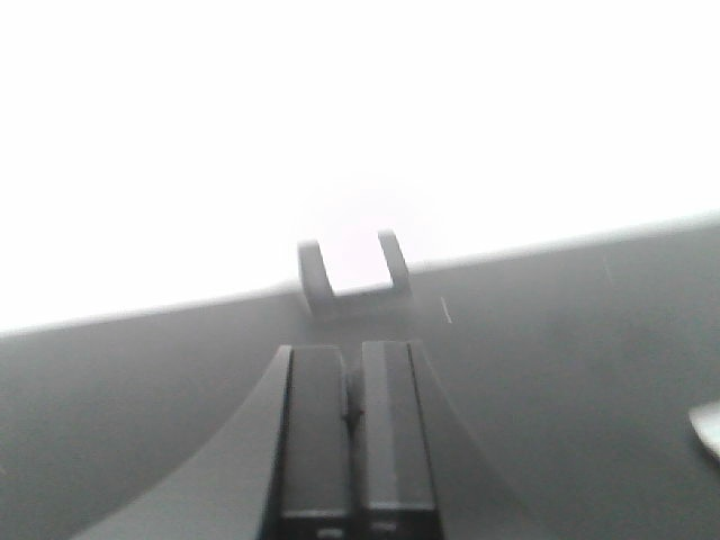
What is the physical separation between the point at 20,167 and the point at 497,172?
65.3 centimetres

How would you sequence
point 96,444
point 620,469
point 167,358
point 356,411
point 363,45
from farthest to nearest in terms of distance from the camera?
point 363,45 > point 167,358 > point 96,444 > point 620,469 > point 356,411

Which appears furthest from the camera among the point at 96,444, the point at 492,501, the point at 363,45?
the point at 363,45

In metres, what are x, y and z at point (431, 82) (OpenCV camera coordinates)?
(0.115, -0.227, 0.774)

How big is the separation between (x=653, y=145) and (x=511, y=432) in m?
0.611

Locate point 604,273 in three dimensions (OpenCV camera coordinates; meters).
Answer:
(0.377, 0.042, 0.823)

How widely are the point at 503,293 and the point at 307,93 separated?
384mm

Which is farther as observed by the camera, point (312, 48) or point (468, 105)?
point (468, 105)

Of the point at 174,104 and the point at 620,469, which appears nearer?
the point at 620,469

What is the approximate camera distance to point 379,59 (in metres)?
0.745

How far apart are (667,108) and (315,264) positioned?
0.608 meters

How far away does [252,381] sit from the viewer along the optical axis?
608 mm

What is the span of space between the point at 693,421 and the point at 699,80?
603 millimetres

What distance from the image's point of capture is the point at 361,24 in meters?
0.724

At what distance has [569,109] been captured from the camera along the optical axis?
0.840 m

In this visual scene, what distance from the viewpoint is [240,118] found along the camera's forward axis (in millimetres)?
730

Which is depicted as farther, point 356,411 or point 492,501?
point 356,411

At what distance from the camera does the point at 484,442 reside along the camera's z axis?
501 mm

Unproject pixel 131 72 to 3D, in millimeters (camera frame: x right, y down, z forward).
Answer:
(-266, -211, 681)

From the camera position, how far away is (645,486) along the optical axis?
448 mm

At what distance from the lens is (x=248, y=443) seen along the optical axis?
84mm

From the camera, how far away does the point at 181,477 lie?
0.249 feet

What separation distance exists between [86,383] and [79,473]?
0.492 feet
